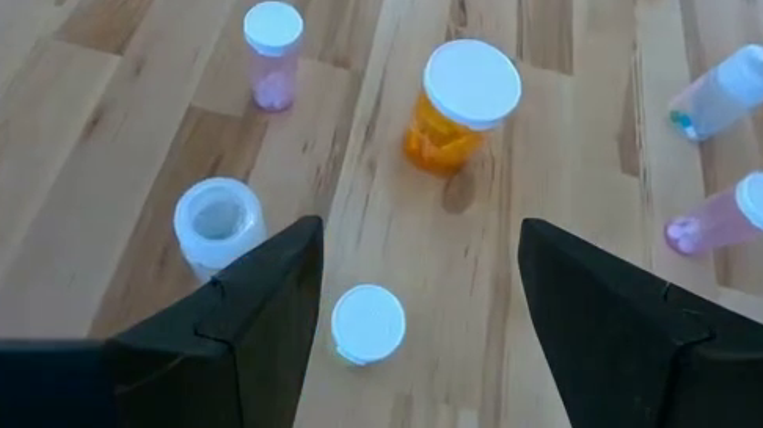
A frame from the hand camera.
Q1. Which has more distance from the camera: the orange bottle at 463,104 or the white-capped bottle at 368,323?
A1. The orange bottle is more distant.

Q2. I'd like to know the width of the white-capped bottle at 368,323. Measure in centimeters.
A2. roughly 2.6 centimetres

